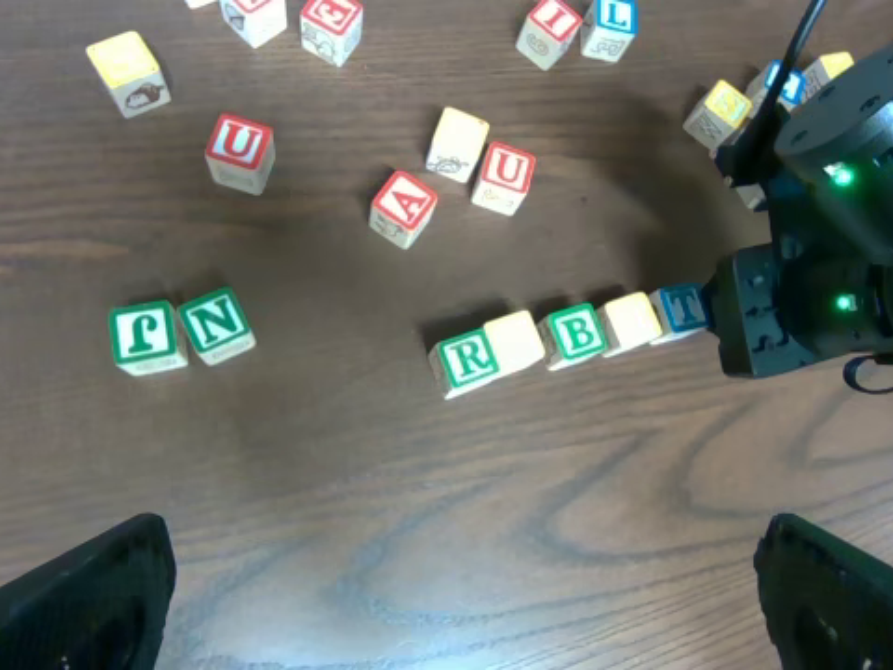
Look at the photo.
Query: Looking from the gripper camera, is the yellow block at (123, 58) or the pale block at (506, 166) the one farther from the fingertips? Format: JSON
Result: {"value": "yellow block"}
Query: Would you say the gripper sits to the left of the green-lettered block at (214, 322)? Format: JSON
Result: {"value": false}
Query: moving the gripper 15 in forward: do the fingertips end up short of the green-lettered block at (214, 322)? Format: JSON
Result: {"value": false}
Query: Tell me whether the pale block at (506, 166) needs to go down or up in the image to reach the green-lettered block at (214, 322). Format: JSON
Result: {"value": "down"}
